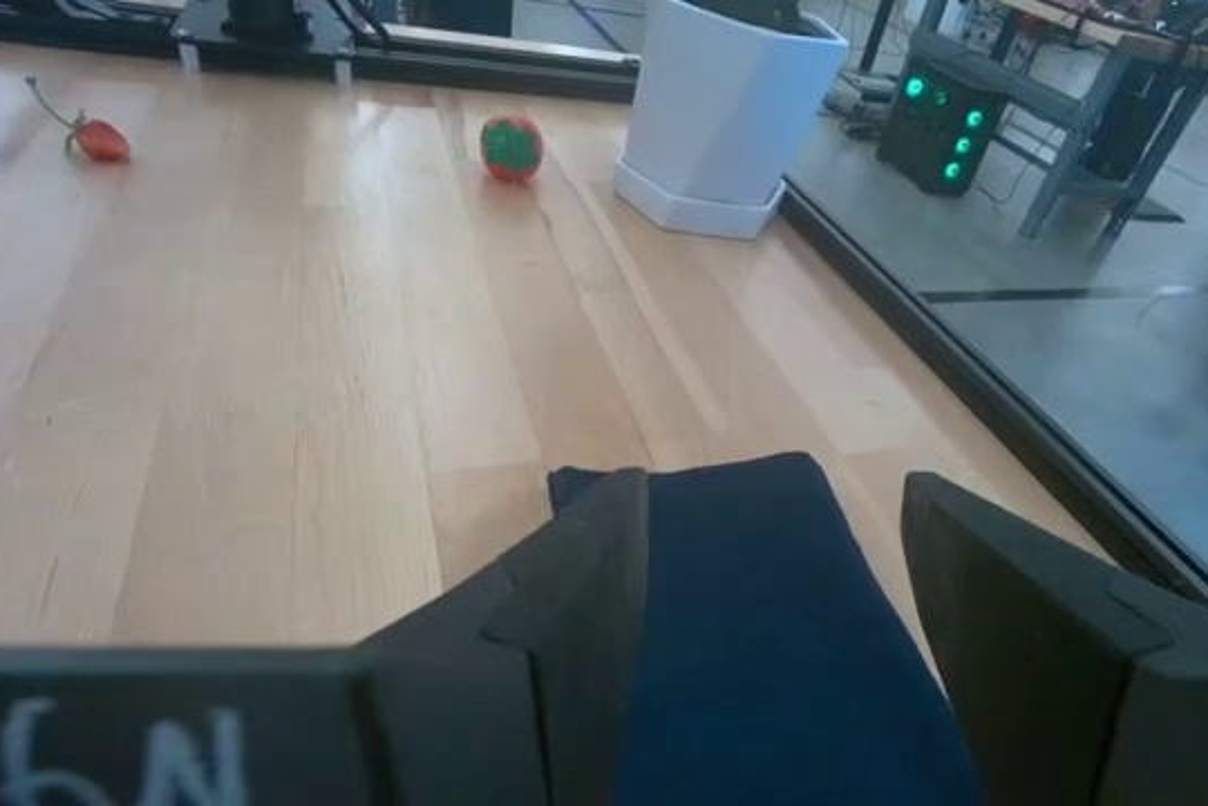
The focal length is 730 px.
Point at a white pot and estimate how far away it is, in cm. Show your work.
Location: (734, 79)
Edges: (634, 100), (807, 134)
Apparent span = sqrt((807 - 634)^2 + (134 - 100)^2) = 176 px
Actual span ≈ 11.9 cm
Distance from the camera = focal length * actual span / apparent span = 730 * 11.9 / 176 = 49.4 cm
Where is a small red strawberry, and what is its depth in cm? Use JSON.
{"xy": [104, 144], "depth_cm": 42.3}
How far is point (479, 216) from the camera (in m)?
0.474
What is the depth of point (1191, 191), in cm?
390.7
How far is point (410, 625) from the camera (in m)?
0.066
